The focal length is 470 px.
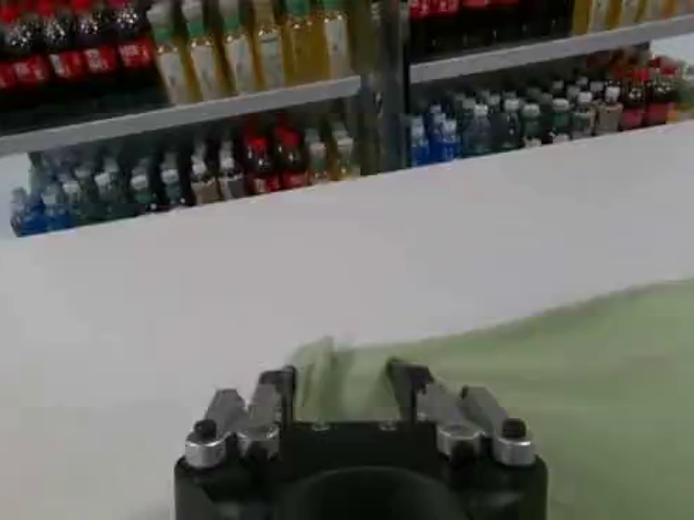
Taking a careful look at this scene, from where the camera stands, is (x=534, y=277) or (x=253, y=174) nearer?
(x=534, y=277)

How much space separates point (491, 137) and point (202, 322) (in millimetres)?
1078

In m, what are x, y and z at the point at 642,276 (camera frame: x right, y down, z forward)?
(0.172, 0.010, 0.282)

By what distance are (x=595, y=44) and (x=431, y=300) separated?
3.764 ft

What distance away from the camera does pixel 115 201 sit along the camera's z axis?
107.0 cm

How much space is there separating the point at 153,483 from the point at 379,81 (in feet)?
3.10

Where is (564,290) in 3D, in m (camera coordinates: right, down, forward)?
(0.125, 0.018, 0.277)

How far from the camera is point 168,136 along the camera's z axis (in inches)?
48.75

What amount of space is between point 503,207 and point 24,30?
3.318 feet

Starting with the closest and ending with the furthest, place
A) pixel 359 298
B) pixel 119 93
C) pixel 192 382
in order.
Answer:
pixel 192 382 → pixel 359 298 → pixel 119 93

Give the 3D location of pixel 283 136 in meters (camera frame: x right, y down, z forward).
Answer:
(-0.156, -0.299, 1.127)

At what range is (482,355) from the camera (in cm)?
24.0

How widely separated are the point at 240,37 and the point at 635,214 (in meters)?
0.89

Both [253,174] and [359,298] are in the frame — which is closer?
[359,298]

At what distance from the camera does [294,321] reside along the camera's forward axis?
0.901 feet

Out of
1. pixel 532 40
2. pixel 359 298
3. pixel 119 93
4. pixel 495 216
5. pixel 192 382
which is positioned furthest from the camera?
pixel 532 40

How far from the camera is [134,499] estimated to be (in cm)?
18.7

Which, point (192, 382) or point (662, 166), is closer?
point (192, 382)

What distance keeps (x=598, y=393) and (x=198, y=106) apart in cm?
97.5

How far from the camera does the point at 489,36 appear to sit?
111.4 centimetres

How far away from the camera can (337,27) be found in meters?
1.01

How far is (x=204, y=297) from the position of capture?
302mm

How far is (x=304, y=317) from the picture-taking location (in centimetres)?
27.6
